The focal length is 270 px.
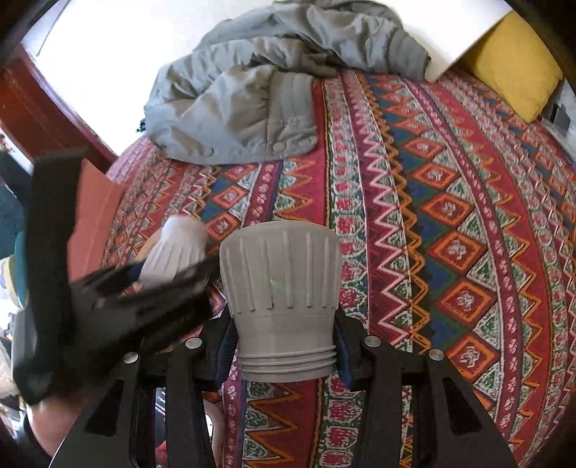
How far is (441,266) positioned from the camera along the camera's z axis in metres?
0.193

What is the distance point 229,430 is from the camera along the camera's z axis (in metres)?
0.171

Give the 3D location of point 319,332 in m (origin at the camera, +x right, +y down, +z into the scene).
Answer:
(0.009, 0.027, 0.082)

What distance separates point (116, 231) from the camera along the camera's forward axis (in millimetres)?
383

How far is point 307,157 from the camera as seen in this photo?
0.996 ft

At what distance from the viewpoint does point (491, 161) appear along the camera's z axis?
219 mm

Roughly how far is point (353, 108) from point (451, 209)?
209mm

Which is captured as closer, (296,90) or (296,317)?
(296,317)

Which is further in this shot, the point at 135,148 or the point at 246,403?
the point at 135,148

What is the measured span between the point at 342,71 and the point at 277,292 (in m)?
0.473

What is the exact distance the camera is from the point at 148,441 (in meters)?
0.044

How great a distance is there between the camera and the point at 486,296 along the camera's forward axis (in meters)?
0.166

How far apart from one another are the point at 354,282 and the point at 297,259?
142 millimetres

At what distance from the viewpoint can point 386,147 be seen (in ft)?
0.897

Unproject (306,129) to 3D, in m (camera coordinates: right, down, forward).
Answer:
(0.020, -0.156, 0.312)

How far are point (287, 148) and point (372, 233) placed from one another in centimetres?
15.8

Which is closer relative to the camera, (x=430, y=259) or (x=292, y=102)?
(x=430, y=259)
